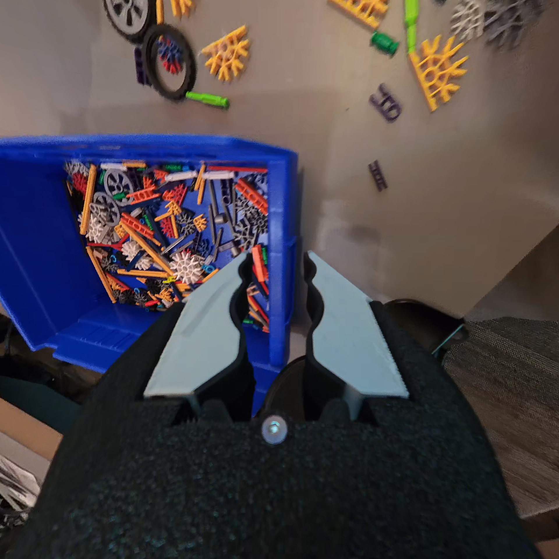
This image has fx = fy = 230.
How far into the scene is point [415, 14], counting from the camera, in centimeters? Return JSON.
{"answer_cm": 13.9}
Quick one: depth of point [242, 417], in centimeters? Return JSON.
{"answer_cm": 20.8}
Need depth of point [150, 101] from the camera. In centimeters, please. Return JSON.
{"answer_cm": 21.1}
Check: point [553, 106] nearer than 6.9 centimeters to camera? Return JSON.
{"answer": false}
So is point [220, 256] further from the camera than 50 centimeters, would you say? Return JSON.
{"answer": false}
